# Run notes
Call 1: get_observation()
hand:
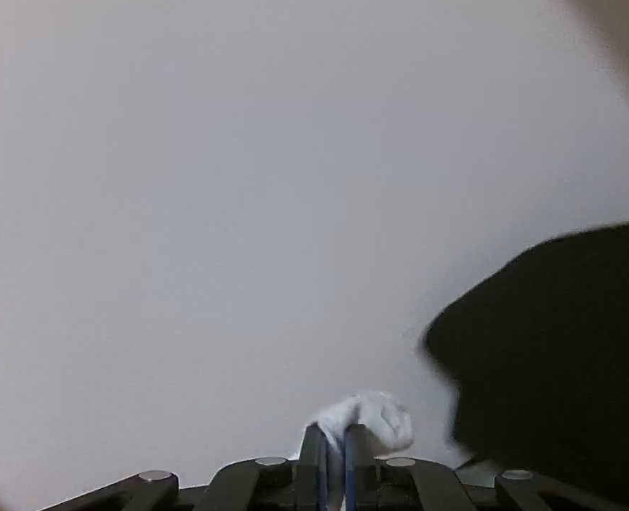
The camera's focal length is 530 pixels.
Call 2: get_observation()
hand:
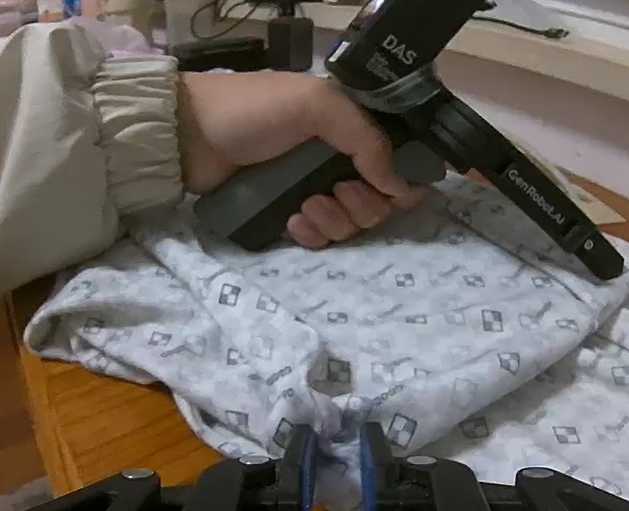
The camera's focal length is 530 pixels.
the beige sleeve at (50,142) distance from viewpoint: 0.21 m.
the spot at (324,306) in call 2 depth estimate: 0.22 m.
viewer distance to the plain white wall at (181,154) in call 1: 0.23 m.
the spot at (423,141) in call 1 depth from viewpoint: 0.27 m.
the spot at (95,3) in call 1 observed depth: 0.21 m.
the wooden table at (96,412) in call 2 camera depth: 0.18 m.
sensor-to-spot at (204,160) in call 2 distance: 0.25 m.
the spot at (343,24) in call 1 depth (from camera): 0.24 m.
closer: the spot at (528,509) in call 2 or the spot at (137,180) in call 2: The spot at (528,509) in call 2.
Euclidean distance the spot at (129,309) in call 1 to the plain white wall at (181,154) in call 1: 0.07 m.
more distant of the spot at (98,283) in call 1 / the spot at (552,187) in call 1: The spot at (552,187) in call 1.
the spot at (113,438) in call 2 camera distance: 0.17 m.
